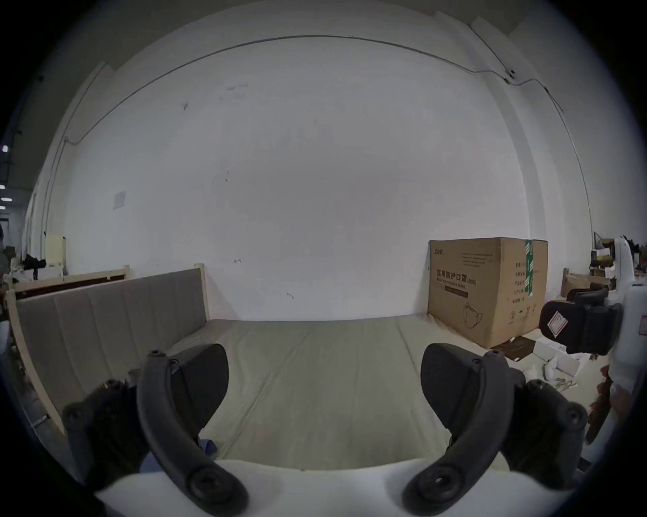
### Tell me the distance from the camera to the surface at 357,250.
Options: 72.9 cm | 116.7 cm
116.7 cm

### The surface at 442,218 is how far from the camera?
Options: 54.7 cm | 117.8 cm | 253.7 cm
117.8 cm

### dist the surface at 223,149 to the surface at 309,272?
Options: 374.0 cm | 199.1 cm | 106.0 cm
106.0 cm

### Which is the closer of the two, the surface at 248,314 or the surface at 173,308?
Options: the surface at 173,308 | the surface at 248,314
the surface at 173,308

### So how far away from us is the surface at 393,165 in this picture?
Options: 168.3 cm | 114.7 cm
114.7 cm

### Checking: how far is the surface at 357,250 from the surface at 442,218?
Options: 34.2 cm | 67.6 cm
67.6 cm

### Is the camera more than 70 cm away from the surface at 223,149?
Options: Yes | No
Yes

